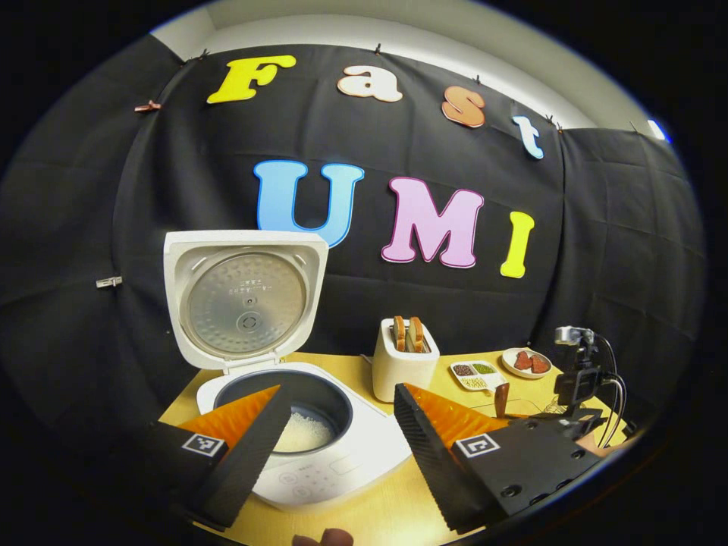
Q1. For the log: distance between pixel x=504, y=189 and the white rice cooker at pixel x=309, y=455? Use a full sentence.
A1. The Euclidean distance from pixel x=504, y=189 to the white rice cooker at pixel x=309, y=455 measures 1068 millimetres.

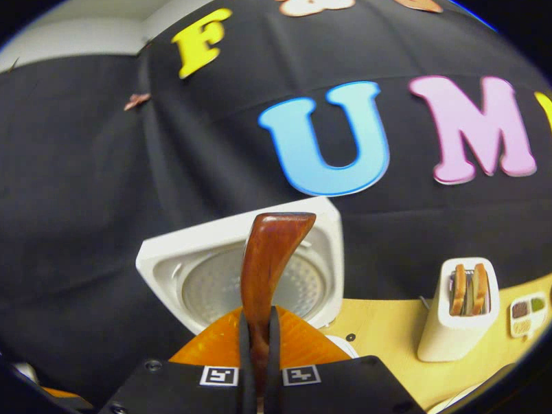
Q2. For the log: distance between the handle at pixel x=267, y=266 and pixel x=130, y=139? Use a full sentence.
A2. The Euclidean distance from the handle at pixel x=267, y=266 to pixel x=130, y=139 measures 837 millimetres.

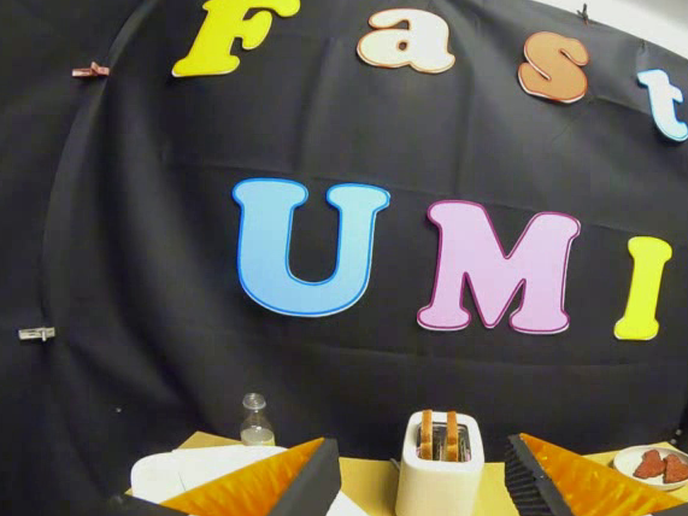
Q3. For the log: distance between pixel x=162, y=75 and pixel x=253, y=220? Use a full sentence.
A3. The Euclidean distance from pixel x=162, y=75 to pixel x=253, y=220 measures 521 millimetres.

